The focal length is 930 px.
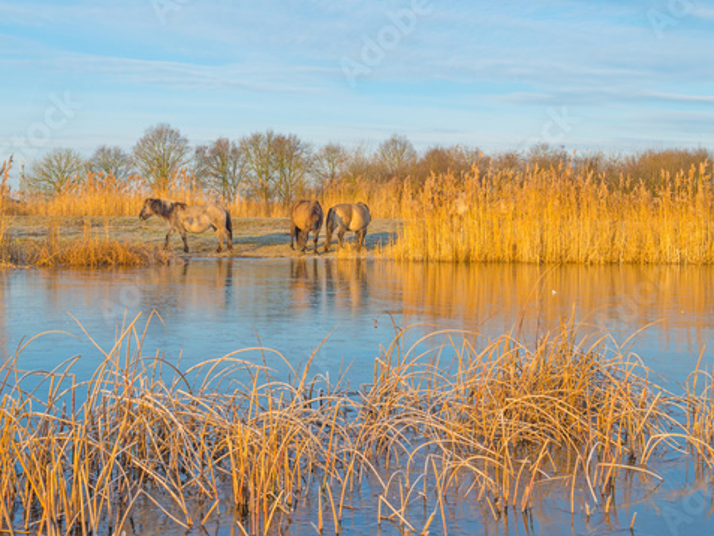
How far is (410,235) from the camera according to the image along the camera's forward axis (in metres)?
17.0

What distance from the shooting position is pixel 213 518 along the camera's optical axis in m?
3.66

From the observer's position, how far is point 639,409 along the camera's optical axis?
4.68 meters

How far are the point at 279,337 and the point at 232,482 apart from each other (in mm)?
3516

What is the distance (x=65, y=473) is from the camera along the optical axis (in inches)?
153

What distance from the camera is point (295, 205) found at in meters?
18.7

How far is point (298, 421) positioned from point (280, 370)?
2032 millimetres

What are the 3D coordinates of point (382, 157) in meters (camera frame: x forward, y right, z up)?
(43.33, 1.16, 5.12)

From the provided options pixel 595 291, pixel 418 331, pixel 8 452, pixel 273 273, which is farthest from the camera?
pixel 273 273

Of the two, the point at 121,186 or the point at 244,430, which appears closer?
the point at 244,430

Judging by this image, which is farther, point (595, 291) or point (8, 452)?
point (595, 291)

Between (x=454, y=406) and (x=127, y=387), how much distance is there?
162cm

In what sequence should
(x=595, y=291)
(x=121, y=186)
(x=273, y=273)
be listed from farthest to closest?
(x=121, y=186) > (x=273, y=273) > (x=595, y=291)

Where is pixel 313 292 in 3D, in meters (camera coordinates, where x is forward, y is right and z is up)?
(11.20, -0.53, -0.29)

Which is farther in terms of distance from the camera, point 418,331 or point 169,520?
point 418,331

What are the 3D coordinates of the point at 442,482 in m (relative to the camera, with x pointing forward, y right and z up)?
(3.87, 0.35, -0.88)

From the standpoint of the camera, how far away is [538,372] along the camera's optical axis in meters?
5.01

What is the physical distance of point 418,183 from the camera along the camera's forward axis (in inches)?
1347

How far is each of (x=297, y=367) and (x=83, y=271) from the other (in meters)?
9.06

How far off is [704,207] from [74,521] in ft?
49.6

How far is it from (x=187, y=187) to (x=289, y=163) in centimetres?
1649

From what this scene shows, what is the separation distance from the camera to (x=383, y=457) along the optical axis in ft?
14.6

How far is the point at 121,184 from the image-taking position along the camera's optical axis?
21744mm
